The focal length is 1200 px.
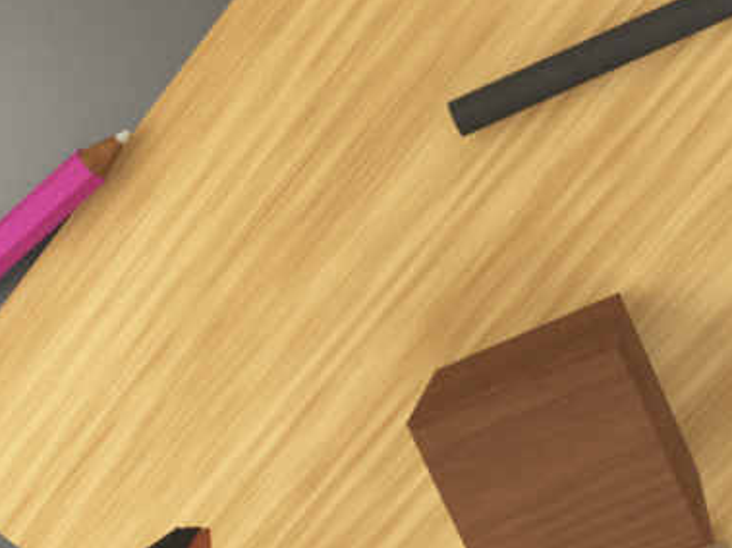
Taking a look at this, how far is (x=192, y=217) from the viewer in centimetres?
21.9

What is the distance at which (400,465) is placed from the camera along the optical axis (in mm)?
220

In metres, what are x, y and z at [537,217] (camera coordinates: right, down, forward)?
(0.030, -0.010, 0.207)

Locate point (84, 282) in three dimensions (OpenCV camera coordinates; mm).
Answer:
(-51, 2, 225)

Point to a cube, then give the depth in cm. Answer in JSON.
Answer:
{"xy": [561, 460], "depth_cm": 17.7}

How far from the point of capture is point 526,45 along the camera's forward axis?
202 millimetres

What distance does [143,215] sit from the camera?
0.725 ft

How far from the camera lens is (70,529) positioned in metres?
0.234

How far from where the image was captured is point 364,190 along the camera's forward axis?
21.2 cm

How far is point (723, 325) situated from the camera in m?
0.204

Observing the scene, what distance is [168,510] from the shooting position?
0.230m
